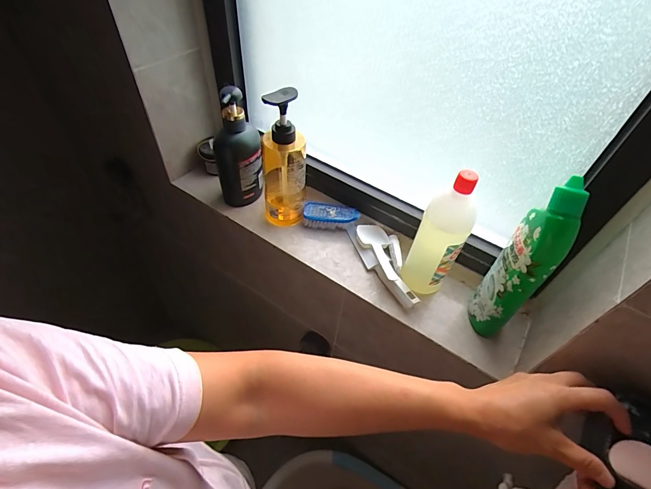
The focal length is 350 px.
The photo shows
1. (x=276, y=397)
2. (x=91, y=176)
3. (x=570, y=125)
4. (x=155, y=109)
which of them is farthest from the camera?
(x=91, y=176)

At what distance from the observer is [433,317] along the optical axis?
519 mm

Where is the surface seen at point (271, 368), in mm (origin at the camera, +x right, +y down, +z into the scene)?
(-47, 107, 307)

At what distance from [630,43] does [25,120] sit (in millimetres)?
1021

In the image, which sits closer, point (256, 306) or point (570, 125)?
point (570, 125)

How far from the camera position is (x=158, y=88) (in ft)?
1.90

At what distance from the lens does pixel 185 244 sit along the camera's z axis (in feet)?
2.68

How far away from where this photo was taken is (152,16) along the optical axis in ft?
1.64

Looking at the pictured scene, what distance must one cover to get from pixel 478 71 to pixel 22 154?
92.6cm

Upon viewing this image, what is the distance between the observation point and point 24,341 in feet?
0.69

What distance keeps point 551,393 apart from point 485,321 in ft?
0.56

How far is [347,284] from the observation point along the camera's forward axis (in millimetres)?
539

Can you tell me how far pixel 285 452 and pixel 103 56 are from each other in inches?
40.65

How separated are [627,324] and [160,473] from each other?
40.0cm

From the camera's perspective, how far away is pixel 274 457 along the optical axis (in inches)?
39.79

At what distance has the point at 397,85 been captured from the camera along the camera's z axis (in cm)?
47.2

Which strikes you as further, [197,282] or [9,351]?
[197,282]

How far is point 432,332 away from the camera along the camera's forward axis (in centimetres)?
50.4

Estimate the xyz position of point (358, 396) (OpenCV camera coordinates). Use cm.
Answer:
(2.9, 13.3, 30.9)

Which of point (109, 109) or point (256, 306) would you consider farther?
point (256, 306)

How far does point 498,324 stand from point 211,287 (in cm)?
62.6

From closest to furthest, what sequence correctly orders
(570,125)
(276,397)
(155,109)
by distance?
(276,397)
(570,125)
(155,109)

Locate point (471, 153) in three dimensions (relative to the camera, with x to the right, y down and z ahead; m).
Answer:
(0.191, -0.119, 0.463)
